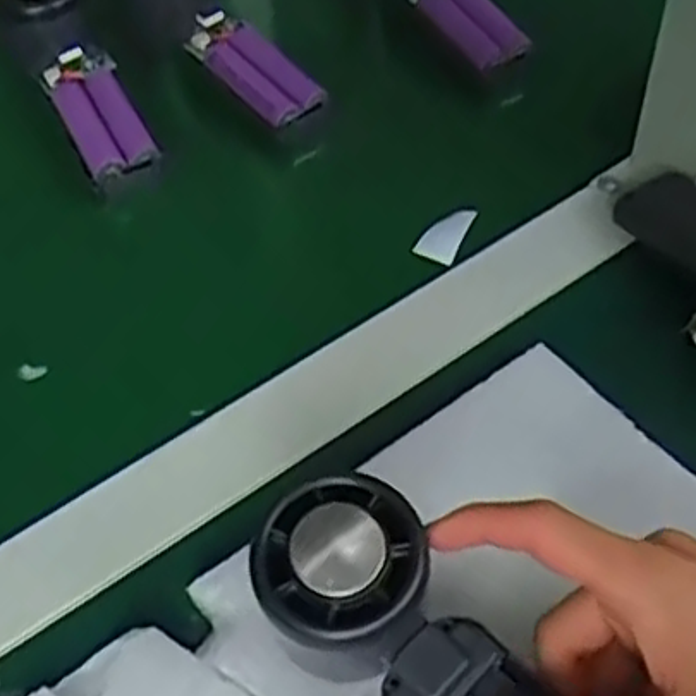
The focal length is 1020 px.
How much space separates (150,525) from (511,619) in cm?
14.3

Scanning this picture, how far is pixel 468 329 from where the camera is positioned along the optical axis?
47.4cm

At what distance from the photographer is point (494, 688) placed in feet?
1.070

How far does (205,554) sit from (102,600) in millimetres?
41

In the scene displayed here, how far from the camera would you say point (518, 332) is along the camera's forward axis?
437 mm

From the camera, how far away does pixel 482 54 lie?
1.834ft

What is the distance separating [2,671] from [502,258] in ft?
0.913

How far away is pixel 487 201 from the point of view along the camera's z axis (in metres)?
0.582

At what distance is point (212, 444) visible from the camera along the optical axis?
41.6 centimetres

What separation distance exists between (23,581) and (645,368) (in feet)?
0.858

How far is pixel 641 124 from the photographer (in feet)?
1.600

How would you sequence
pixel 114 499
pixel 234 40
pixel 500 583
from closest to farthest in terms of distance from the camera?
1. pixel 500 583
2. pixel 114 499
3. pixel 234 40

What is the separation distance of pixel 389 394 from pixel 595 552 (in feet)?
0.516

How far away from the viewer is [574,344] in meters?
0.429

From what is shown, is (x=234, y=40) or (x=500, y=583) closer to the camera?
(x=500, y=583)

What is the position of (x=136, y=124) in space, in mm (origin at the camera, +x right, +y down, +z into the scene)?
(-108, -115, 521)

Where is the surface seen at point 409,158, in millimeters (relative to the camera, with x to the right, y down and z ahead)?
(36, -111, 599)

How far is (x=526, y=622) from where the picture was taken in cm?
34.1

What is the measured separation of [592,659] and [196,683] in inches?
5.19

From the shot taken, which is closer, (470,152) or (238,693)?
(238,693)

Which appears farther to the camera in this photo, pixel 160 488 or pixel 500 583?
pixel 160 488

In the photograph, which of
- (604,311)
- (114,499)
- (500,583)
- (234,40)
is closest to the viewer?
(500,583)

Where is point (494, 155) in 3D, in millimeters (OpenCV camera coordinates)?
(82, -108, 571)
